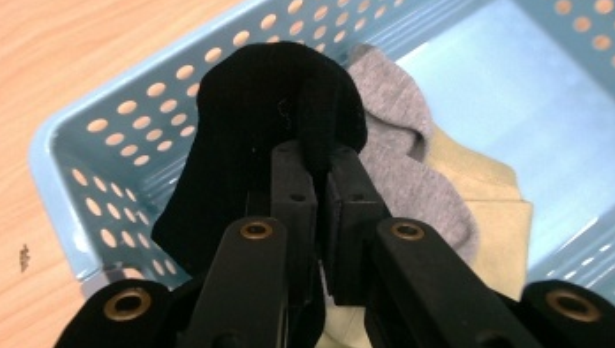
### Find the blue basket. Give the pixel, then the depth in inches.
[89, 193], 6.2 inches

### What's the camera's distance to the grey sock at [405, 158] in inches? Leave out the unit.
7.7

